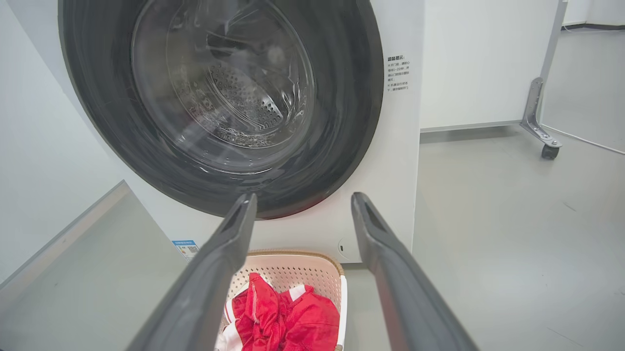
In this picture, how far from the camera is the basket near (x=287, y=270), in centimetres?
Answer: 55.0 cm
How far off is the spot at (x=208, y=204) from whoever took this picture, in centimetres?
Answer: 49.8 cm
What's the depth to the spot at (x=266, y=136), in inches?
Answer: 18.4 in
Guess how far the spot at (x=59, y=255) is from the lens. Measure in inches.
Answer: 39.6 in
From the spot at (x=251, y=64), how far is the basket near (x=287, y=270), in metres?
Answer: 0.423 m
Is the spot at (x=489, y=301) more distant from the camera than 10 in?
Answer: yep
